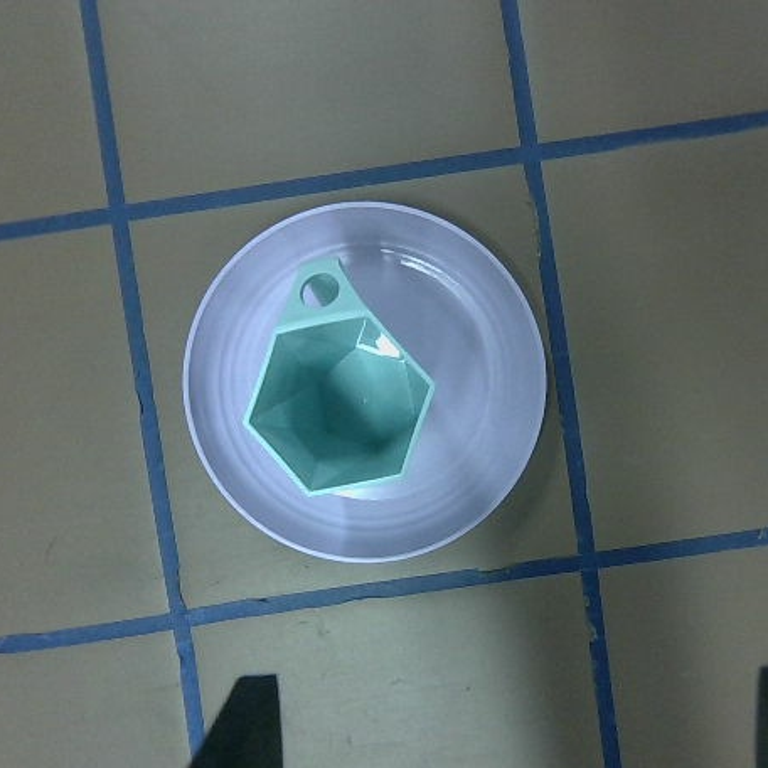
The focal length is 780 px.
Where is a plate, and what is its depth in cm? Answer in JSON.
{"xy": [438, 290], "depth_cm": 44.7}
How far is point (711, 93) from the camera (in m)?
0.450
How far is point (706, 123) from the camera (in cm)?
45.0
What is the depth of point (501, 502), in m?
0.459
